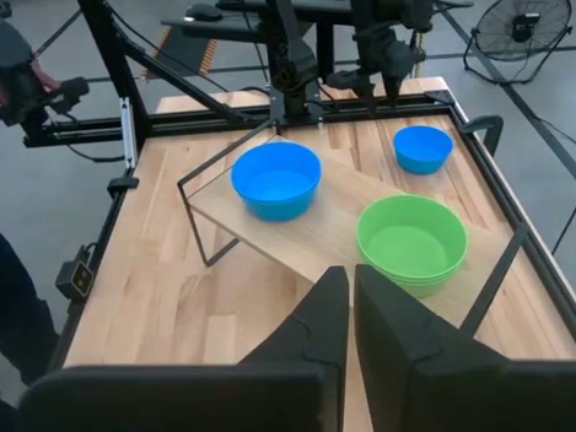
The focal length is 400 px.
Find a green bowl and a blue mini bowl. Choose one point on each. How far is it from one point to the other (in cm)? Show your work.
Green bowl: pixel (410, 230), depth ≈ 48.3 cm
Blue mini bowl: pixel (421, 142), depth ≈ 83.4 cm
Difference across the image ≈ 20.0 cm
Depth difference = 83.4 - 48.3 = 35.1 cm
Total distance = sqrt(difference across the image^2 + depth difference^2) = sqrt(20.0^2 + 35.1^2) = 40.4 cm
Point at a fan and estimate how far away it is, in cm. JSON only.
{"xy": [522, 28], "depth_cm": 255.7}
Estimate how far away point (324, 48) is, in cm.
121.1
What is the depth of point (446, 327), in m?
0.070
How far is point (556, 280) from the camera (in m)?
0.606
